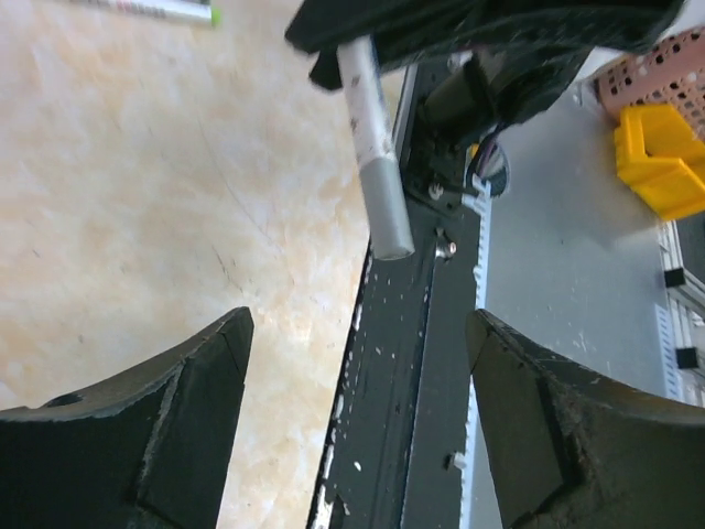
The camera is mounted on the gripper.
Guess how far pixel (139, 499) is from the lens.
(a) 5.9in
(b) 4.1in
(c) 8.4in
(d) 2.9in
(d)
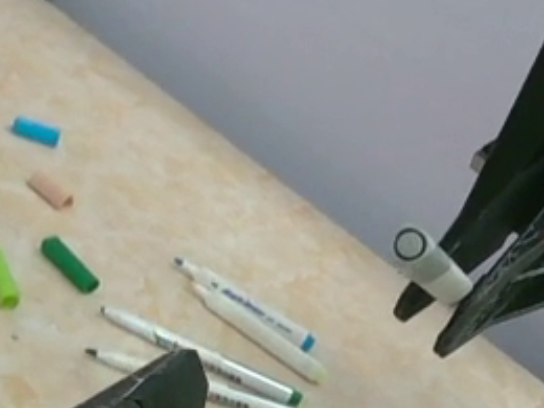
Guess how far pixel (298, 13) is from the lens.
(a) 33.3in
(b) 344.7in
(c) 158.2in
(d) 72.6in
(a)
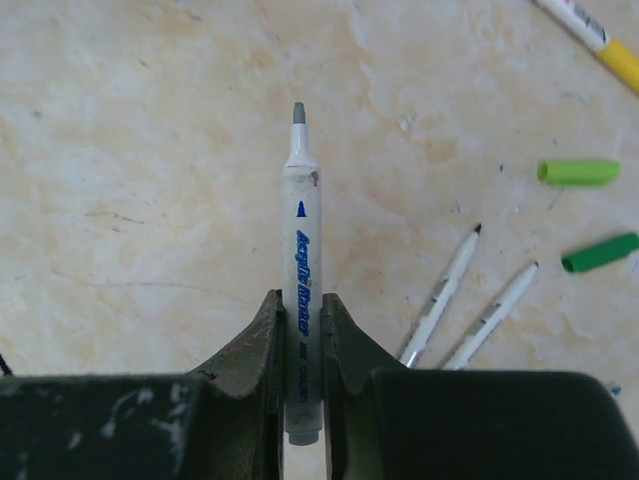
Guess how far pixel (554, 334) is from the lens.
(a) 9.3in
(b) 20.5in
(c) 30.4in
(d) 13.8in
(a)
